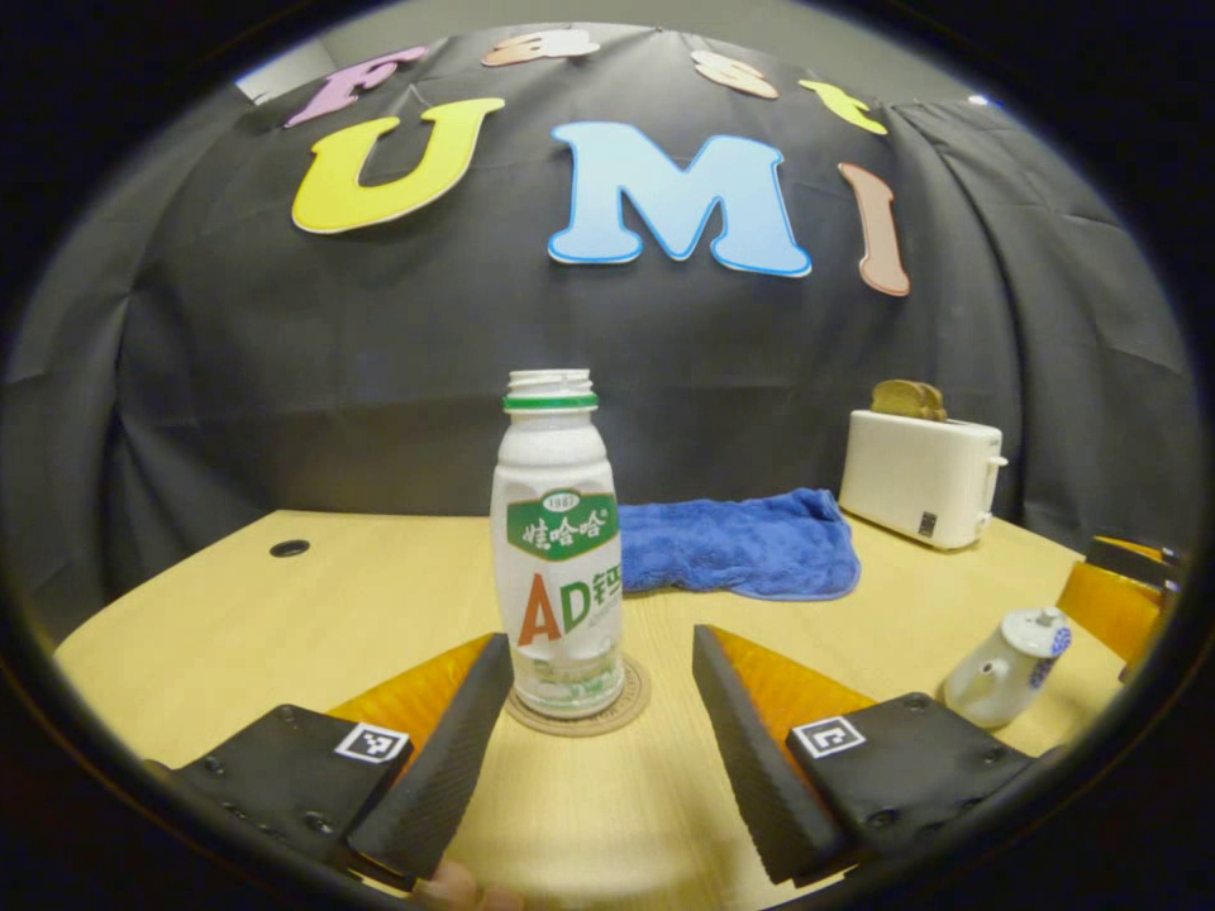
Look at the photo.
What's the bottle at (553, 508)'s width (centimeters)? Something like 5.7 cm.
What's farther from the viewpoint: the bottle at (553, 508) or the boxy cream toaster? The boxy cream toaster is further.
